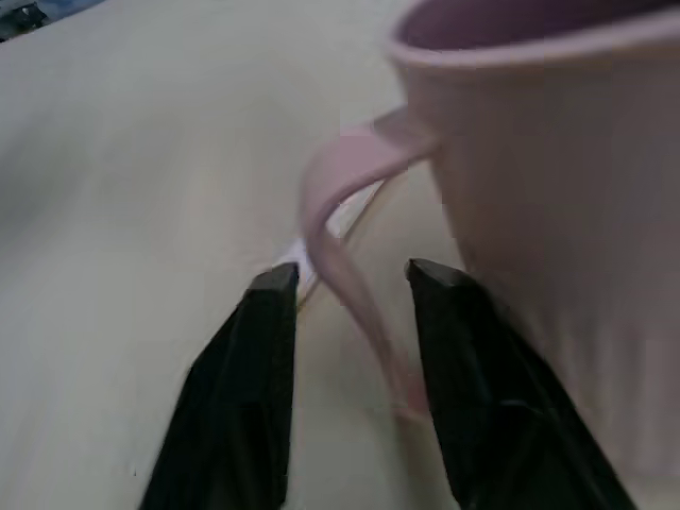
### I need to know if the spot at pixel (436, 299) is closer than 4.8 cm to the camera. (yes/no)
No

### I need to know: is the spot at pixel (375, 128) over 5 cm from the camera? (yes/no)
Yes

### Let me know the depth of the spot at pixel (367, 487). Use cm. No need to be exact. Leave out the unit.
10

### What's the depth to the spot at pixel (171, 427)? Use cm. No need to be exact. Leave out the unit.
6

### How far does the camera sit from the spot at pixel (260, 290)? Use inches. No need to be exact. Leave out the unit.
3

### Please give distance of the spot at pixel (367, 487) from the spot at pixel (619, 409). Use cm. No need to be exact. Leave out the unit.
6

